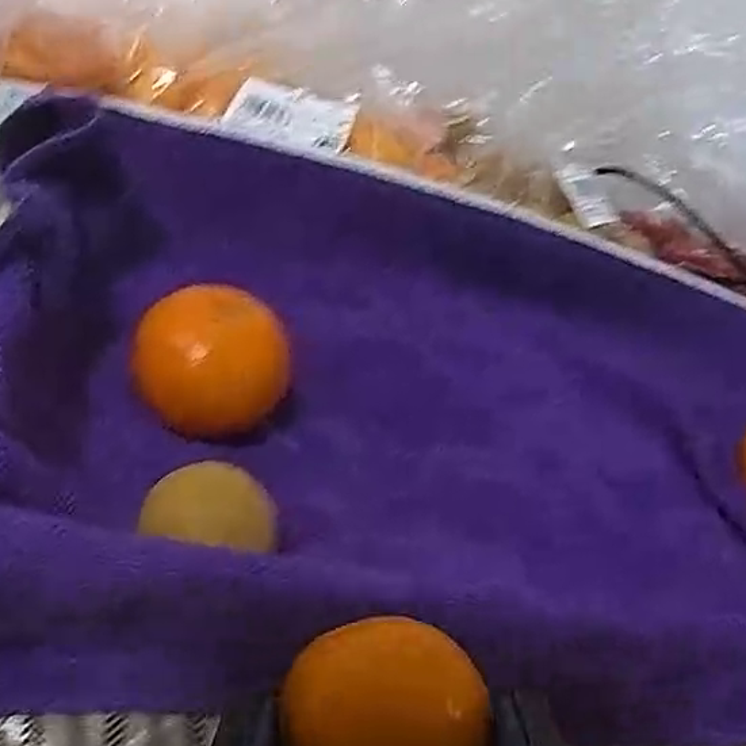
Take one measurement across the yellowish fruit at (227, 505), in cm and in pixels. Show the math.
Real size: about 2.7 cm
Edge pixels: (146, 494), (276, 513)
Size in the image = sqrt((276 - 146)^2 + (513 - 494)^2) = 131 px
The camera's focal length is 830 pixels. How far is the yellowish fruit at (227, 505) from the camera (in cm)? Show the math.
Depth = focal length * real size / size in the image = 830 * 2.7 / 131 = 17.1 cm
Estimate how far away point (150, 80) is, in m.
0.340
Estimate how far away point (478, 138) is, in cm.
39.9
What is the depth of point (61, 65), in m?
0.326
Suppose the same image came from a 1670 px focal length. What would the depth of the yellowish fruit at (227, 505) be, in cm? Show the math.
Depth = focal length * real size / size in the image = 1670 * 2.7 / 131 = 34.4 cm
